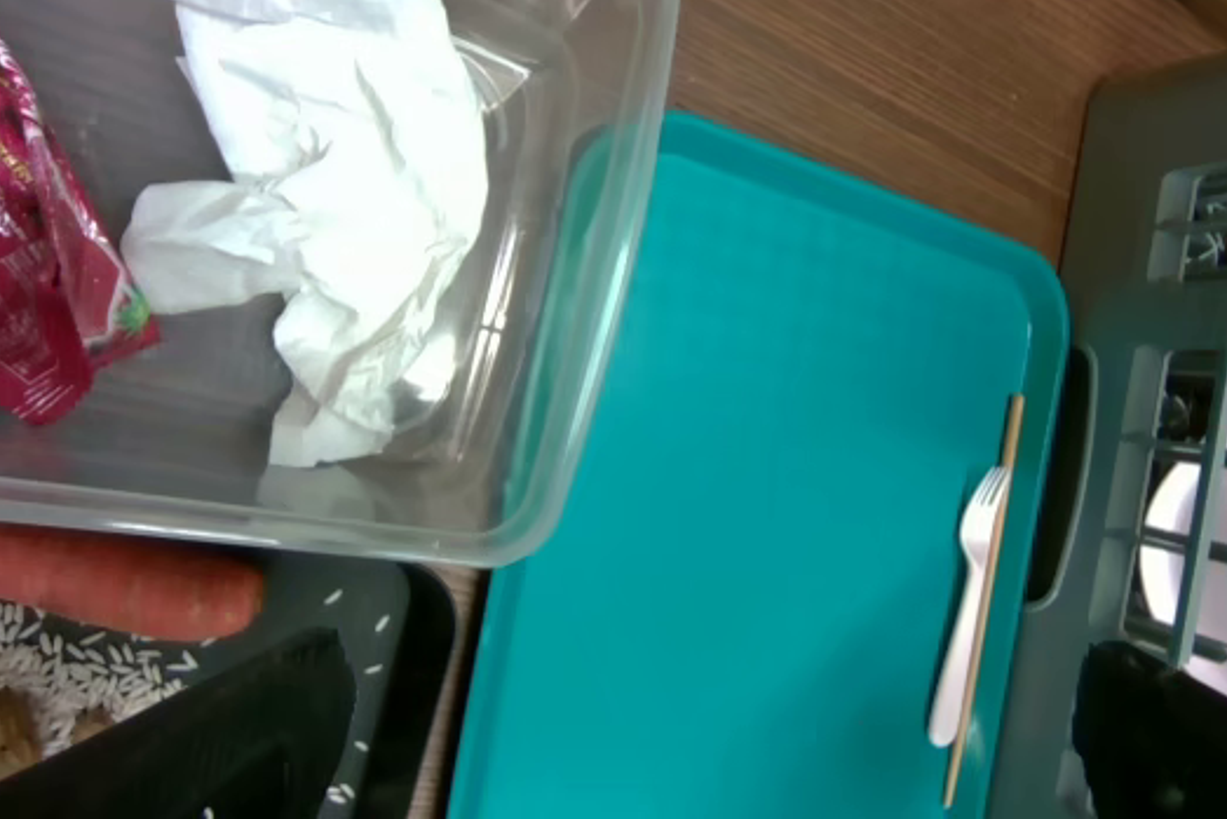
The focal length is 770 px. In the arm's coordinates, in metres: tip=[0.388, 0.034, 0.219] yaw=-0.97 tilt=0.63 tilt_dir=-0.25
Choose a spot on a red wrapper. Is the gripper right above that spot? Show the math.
Red wrapper: at (52, 306)
Where the gripper would land: (431, 456)
Offset right in the picture ≈ -0.106 m
Offset up in the picture ≈ 0.052 m
Picture right, in the arm's axes = (cos(yaw), sin(yaw)) = (cos(-0.97), sin(-0.97)) = (0.565, -0.825)
Picture up, in the arm's axes = (-sin(yaw), cos(yaw)) = (0.825, 0.565)
Move = offset right × picture right + offset up × picture up = -0.106 × (0.565, -0.825) + 0.052 × (0.825, 0.565) = (-0.017, 0.117) m
Goal = tip + move = (0.388, 0.034) + (-0.017, 0.117) = (0.371, 0.151) m
Length of the move = √((-0.017)² + 0.117²) = 0.118 m
Lined up (within 0.02 m)? 0.118 ≥ 0.02, so no
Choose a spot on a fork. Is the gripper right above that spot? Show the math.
Fork: at (977, 529)
Where the gripper would land: (431, 456)
Offset right in the picture ≈ 0.288 m
Offset up in the picture ≈ -0.056 m
Picture right, in the arm's axes = (cos(yaw), sin(yaw)) = (cos(-0.97), sin(-0.97)) = (0.565, -0.825)
Picture up, in the arm's axes = (-sin(yaw), cos(yaw)) = (0.825, 0.565)
Move = offset right × picture right + offset up × picture up = 0.288 × (0.565, -0.825) + (-0.056) × (0.825, 0.565) = (0.117, -0.269) m
Goal = tip + move = (0.388, 0.034) + (0.117, -0.269) = (0.505, -0.235) m
Length of the move = √(0.117² + (-0.269)²) = 0.293 m
Lined up (within 0.02 m)? 0.293 ≥ 0.02, so no
